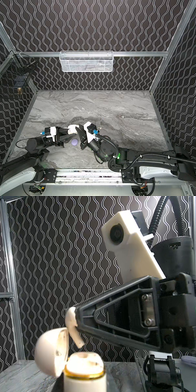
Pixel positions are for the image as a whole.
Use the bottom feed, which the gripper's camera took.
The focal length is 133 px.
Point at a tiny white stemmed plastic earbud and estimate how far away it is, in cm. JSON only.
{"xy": [70, 319], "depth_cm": 10.7}
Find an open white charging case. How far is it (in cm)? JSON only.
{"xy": [85, 390], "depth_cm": 6.1}
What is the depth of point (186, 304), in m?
0.116
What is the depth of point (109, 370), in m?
0.653
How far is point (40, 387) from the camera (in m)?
0.571
